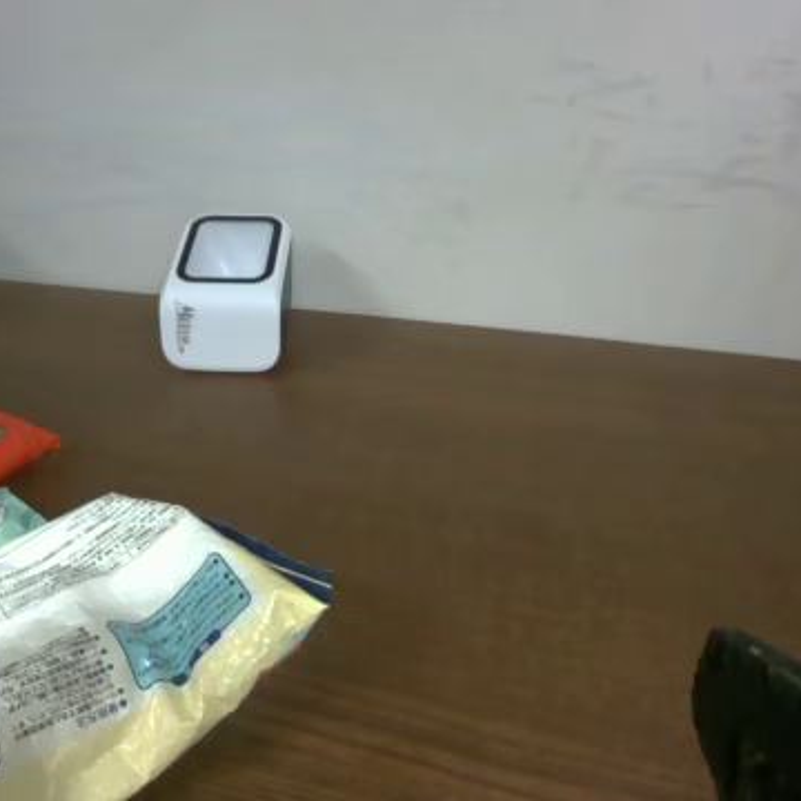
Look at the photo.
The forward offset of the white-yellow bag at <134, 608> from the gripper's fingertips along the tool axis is 16 cm.
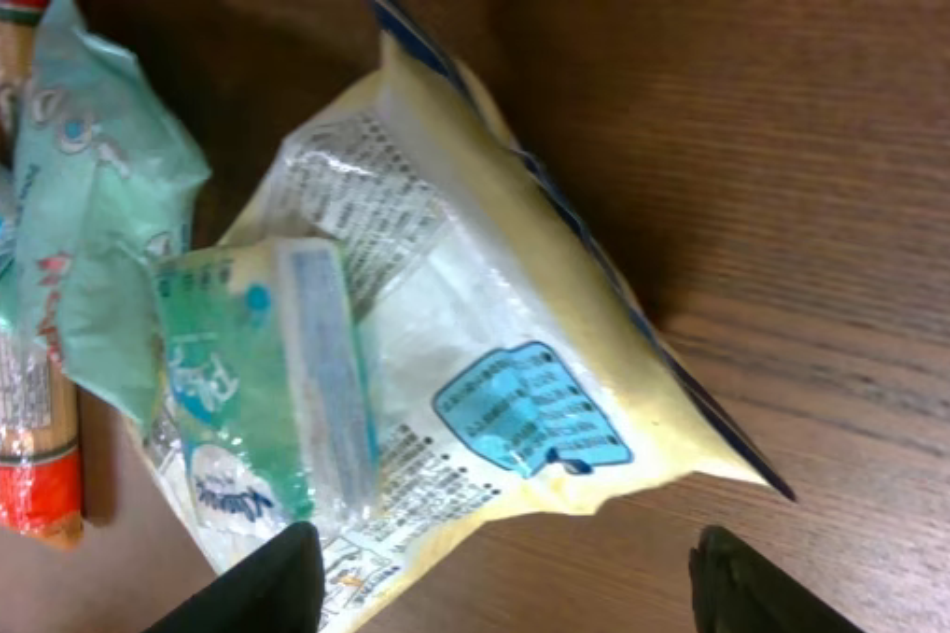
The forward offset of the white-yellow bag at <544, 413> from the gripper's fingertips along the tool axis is 5 cm.
